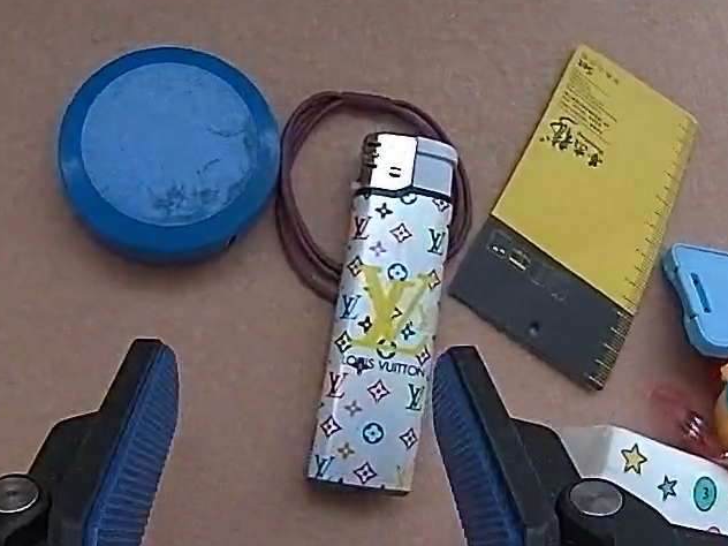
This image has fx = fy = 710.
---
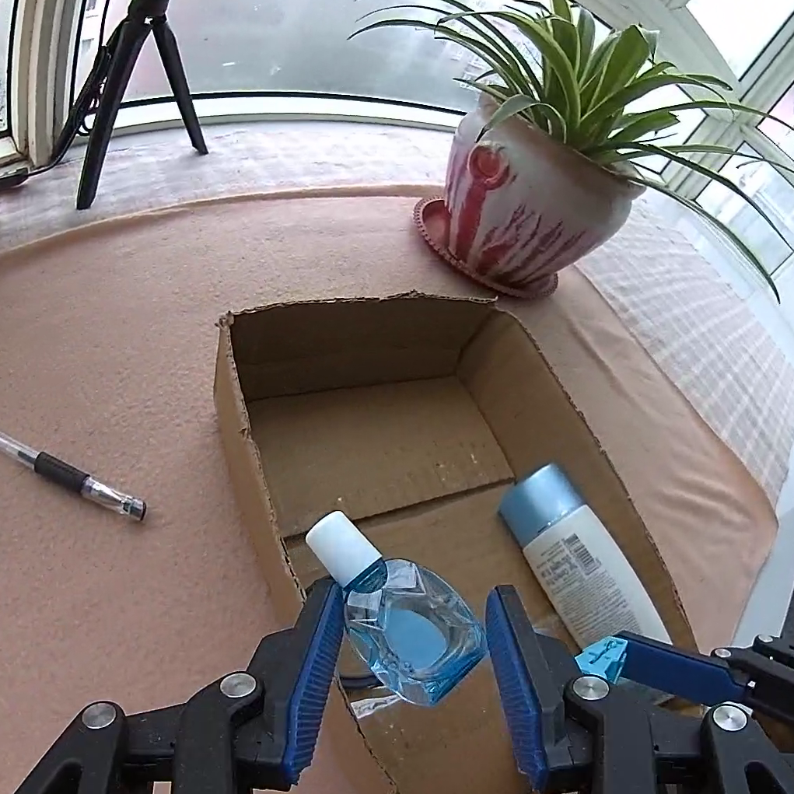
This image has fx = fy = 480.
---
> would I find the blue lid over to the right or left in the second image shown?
right
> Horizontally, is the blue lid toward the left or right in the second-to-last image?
left
